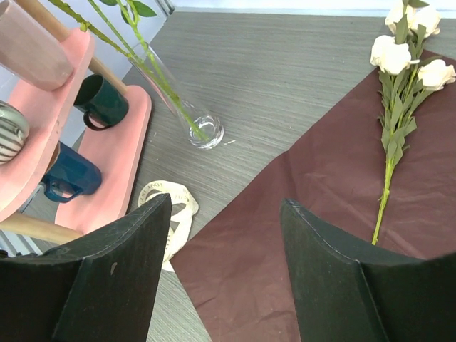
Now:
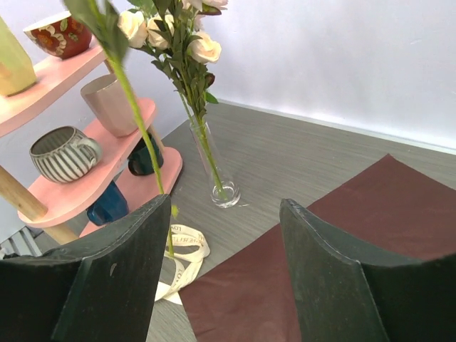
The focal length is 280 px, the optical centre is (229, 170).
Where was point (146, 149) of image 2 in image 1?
[100, 95]
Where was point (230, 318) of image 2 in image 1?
[231, 281]
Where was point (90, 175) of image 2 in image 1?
[27, 150]
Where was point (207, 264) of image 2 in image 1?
[198, 222]
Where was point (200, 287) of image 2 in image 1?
[192, 252]
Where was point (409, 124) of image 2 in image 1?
out of view
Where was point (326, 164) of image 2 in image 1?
[325, 70]
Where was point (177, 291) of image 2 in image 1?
[169, 260]
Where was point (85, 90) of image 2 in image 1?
out of view
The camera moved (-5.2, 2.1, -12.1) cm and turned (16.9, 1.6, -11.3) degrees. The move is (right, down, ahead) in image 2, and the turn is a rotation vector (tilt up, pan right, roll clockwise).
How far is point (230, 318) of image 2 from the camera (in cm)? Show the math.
Same point in image 1: (231, 281)
Lens distortion: small
With the camera's turn undone = (231, 281) rotated by (-16.9, -1.6, 11.3) degrees = (188, 389)
Parallax in y = 389 - 318 = 71 px
Pixels from centre = 389 - 170 = 219 px
Depth = (focal length × move down - pixels from centre × move ahead) / parallax = (280 × 2.1 - 219 × (-12.1)) / 71 = (588 - (-2649.9)) / 71 = 3237.9 / 71 = 45.6 cm
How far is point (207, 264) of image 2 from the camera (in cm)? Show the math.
Same point in image 1: (198, 222)
Lens distortion: small
With the camera's turn undone = (198, 222) rotated by (-16.9, -1.6, 11.3) degrees = (167, 306)
Parallax in y = 306 - 264 = 42 px
Pixels from centre = 306 - 170 = 136 px
Depth = (focal length × move down - pixels from centre × move ahead) / parallax = (280 × 2.1 - 136 × (-12.1)) / 42 = (588 - (-1645.6)) / 42 = 2233.6 / 42 = 53.2 cm
